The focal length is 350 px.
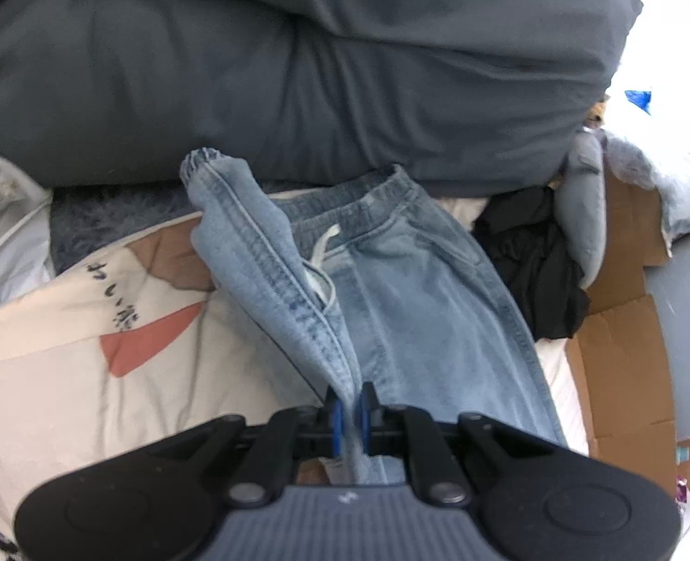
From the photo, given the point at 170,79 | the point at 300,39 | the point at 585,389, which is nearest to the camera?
the point at 170,79

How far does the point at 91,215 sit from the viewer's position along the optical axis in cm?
26.0

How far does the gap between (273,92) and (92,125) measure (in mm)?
150

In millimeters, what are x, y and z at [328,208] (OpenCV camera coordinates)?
(-18, -77, 365)

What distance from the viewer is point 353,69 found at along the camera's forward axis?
0.261m

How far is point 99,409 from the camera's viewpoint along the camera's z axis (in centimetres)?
19.2

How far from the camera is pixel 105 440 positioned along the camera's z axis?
18.6 cm

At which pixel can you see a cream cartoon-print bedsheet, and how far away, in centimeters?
(74, 378), 18.9 centimeters

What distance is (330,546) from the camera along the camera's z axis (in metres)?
0.043

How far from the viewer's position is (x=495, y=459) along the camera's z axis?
6.7 centimetres

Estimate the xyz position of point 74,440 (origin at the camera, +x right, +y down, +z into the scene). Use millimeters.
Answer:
(-199, 111, 171)

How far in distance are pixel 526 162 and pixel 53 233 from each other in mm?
549

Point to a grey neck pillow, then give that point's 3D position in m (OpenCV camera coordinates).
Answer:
(586,208), at (0.351, -0.114, 0.403)

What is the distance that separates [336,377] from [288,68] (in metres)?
0.251

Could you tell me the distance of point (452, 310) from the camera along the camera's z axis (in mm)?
389

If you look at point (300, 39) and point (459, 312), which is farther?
point (459, 312)

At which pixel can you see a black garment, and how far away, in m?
(536, 272), 0.427 m

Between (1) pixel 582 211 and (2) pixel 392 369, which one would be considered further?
(1) pixel 582 211

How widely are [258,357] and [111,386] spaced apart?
12.5 cm

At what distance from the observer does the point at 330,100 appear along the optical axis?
0.930 feet
